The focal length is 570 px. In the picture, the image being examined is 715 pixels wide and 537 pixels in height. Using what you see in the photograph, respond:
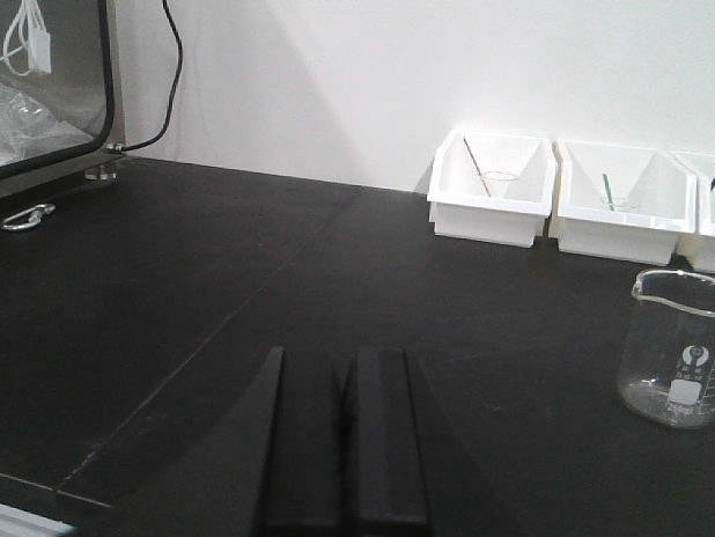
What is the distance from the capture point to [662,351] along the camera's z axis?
41.1 cm

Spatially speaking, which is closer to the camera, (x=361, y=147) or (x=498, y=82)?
(x=498, y=82)

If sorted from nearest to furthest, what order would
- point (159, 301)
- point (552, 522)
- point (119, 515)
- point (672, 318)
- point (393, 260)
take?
point (119, 515), point (552, 522), point (672, 318), point (159, 301), point (393, 260)

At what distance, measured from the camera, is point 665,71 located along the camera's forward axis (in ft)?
2.721

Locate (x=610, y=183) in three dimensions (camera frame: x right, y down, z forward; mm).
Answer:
(393, -133, 894)

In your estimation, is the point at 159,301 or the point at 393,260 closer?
the point at 159,301

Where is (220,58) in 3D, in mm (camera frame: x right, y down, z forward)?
(-233, -357, 954)

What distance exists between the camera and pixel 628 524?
0.342 metres

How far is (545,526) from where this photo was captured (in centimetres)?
33.8

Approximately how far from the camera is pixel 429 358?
496 millimetres

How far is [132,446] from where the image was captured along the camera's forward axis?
0.379 meters

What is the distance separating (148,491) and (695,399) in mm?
438

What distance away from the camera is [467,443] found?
39.8 cm

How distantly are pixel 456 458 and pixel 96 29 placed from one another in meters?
0.924

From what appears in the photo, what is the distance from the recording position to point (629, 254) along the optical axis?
29.09 inches

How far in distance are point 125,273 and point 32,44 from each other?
0.383 metres

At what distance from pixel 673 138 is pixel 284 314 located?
672 millimetres

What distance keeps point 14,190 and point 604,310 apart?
0.756 metres

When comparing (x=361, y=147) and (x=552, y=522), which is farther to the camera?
(x=361, y=147)

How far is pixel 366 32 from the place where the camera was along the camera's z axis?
0.894 meters

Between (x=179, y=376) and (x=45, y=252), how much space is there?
0.315 meters

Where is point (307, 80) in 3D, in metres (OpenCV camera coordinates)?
(-0.084, -0.314, 0.940)

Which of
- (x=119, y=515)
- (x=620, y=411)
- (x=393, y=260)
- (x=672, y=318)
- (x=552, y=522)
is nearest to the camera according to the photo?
(x=119, y=515)
